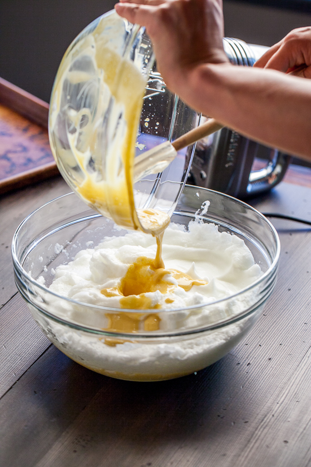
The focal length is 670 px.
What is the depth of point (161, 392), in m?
0.659
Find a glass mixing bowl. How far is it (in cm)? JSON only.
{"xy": [141, 346], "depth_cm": 61.9}
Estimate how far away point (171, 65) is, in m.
0.580
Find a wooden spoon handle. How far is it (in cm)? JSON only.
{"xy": [197, 134], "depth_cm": 68.7}
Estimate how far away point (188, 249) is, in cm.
82.5
